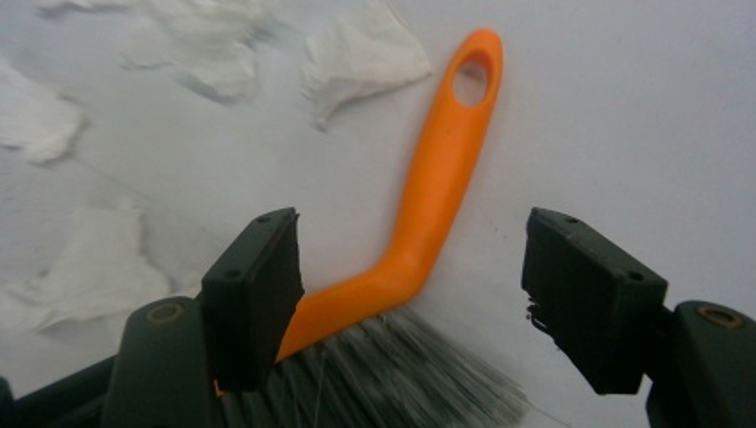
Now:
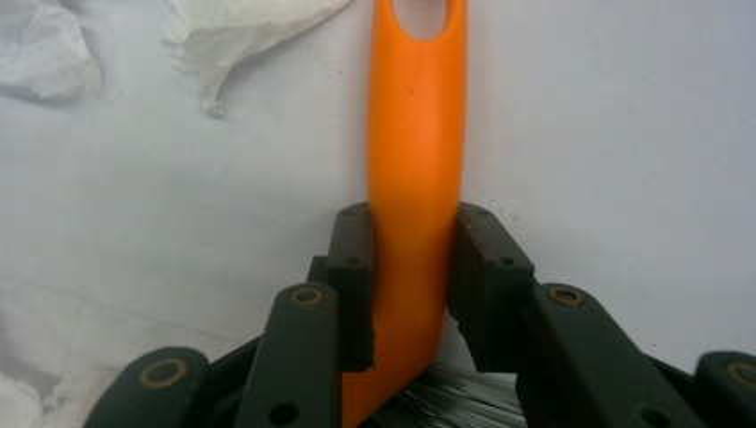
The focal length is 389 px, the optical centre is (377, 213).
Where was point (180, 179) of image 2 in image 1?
[288, 164]
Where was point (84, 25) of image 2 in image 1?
[255, 58]
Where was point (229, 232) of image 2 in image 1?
[311, 206]
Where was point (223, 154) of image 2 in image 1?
[320, 154]
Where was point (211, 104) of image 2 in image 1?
[323, 122]
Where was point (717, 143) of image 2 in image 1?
[651, 217]
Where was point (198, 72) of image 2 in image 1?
[317, 100]
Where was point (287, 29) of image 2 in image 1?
[381, 86]
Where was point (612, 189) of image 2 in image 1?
hidden
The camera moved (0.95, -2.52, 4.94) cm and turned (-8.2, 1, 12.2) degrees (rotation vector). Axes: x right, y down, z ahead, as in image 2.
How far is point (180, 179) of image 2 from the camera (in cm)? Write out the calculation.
Match in image 1: (288, 164)
Lens distortion: small
With the camera's turn undone = (288, 164) rotated by (8.2, -1, -12.2) degrees = (264, 128)
Parallax in x = 264 - 180 = 84 px
Pixels from centre = 264 - 377 = -113 px
Depth = (focal length · move right - pixels from centre · move ahead) / parallax = (389 · 0.95 - (-113) · 4.94) / 84 = (369.55 - (-558.22)) / 84 = 927.77 / 84 = 11.0 cm
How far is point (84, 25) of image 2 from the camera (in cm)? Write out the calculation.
Match in image 1: (255, 58)
Lens distortion: small
With the camera's turn undone = (255, 58) rotated by (8.2, -1, -12.2) degrees = (201, 22)
Parallax in x = 201 - 84 = 117 px
Pixels from centre = 201 - 377 = -176 px
Depth = (focal length · move right - pixels from centre · move ahead) / parallax = (389 · 0.95 - (-176) · 4.94) / 117 = (369.55 - (-869.44)) / 117 = 1238.99 / 117 = 10.6 cm
